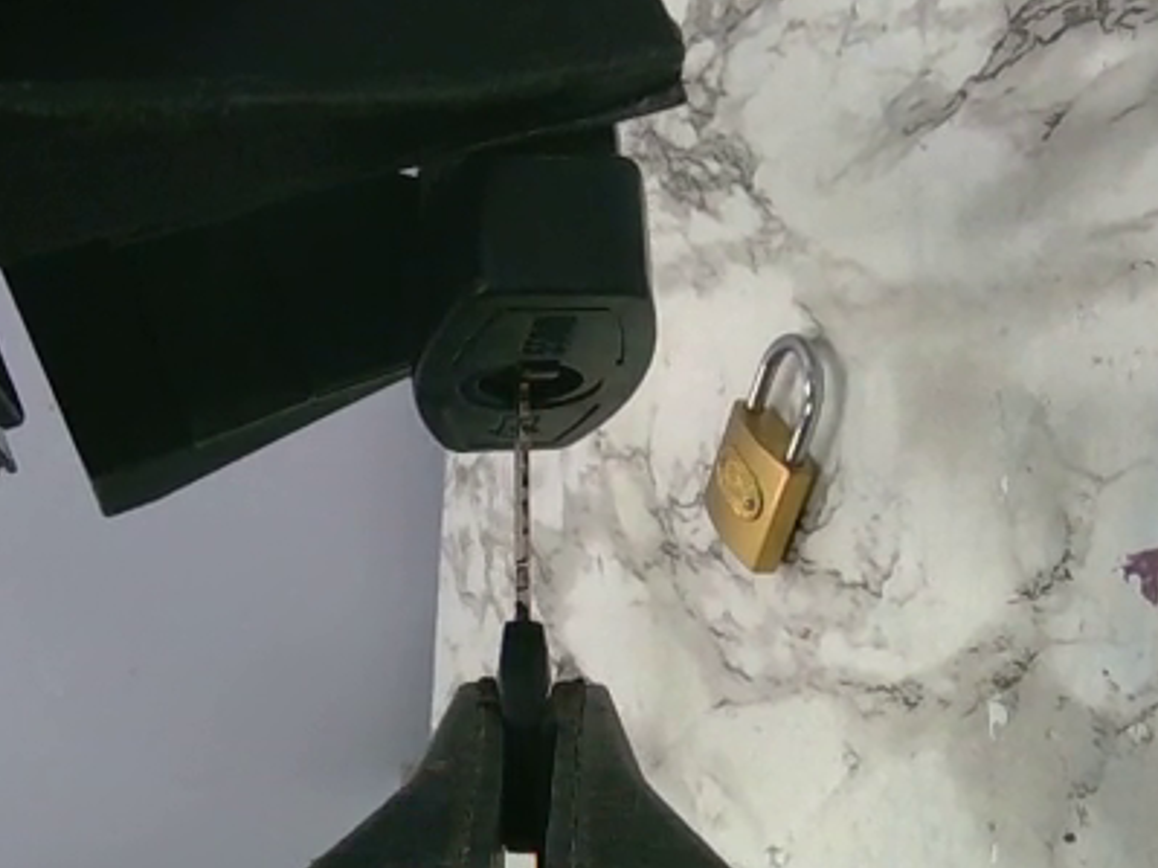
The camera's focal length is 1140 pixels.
Query: Answer farther or closer: relative to the camera, which way must the brass padlock @ 764,474 move to reach the black padlock @ 538,251?
Result: Closer
Query: Going by the photo, to move the black padlock @ 538,251 to where the brass padlock @ 764,474 is, would you go right or left?
Result: Right
Query: Can you confirm whether the black padlock @ 538,251 is wider than 13 mm?
Result: Yes
Query: Looking at the picture, is the brass padlock @ 764,474 down or up from the black padlock @ 538,251? Just say which.
Result: Down
